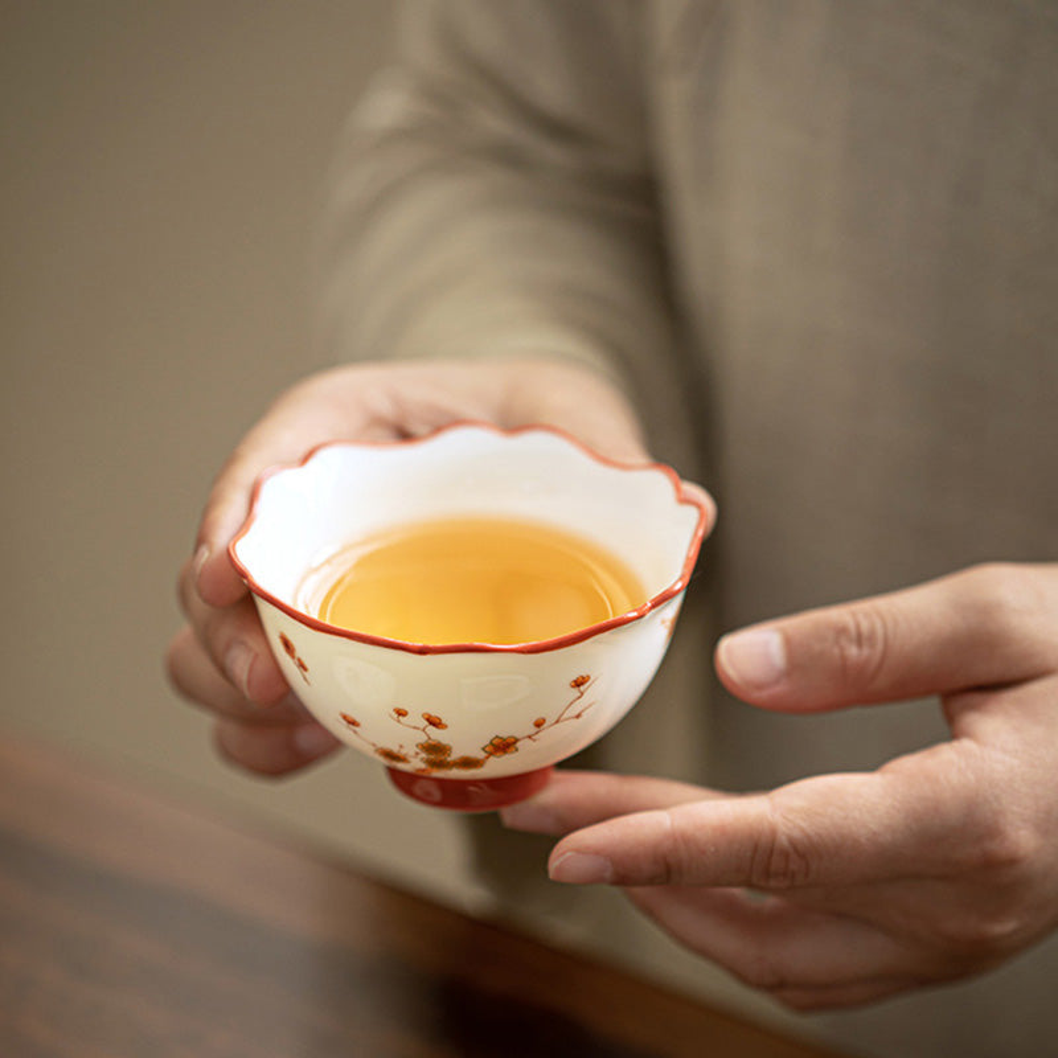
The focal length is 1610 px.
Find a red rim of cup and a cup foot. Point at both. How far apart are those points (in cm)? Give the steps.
Red rim of cup: at (426, 650), depth: about 24.4 cm
Cup foot: at (470, 790), depth: about 28.1 cm
Difference in the image plane: about 2.8 cm
Depth difference = 28.1 - 24.4 = 3.7 cm
Straight-line distance = sqrt(difference in the image plane^2 + depth difference^2) = sqrt(2.8^2 + 3.7^2) = 4.6 cm
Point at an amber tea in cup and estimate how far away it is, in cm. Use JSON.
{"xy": [471, 583], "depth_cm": 29.3}
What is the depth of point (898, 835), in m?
0.285
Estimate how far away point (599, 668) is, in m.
0.255
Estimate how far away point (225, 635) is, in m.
0.291
